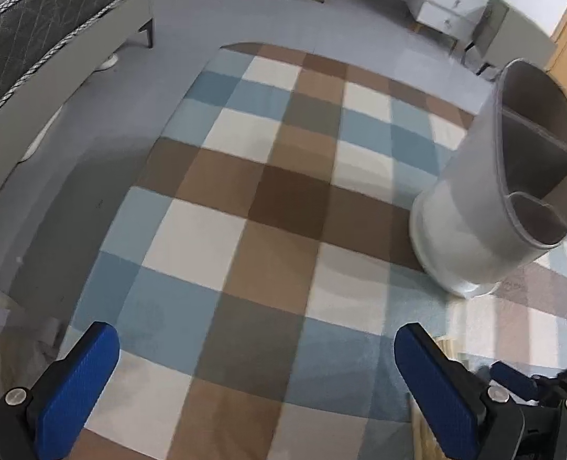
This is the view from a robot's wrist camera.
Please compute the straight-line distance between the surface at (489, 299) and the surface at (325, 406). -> The surface at (489, 299) and the surface at (325, 406) are 19.7 cm apart.
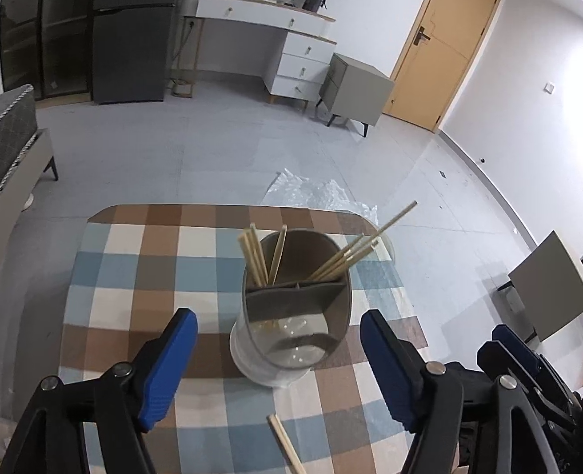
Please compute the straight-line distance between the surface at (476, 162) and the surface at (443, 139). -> The surface at (476, 162) and the surface at (443, 139) are 54.5 cm apart.
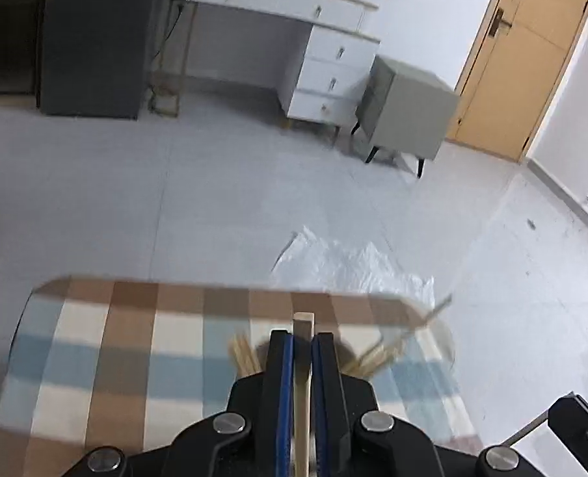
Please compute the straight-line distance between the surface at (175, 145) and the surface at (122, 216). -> The surface at (175, 145) and the surface at (122, 216) are 53.8 cm apart.
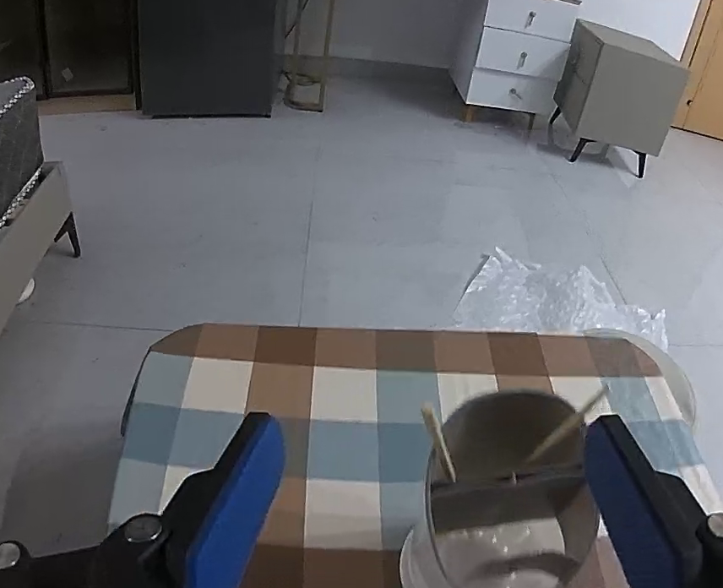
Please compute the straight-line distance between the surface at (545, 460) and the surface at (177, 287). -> The surface at (545, 460) and the surface at (177, 287) are 96.3 cm apart.
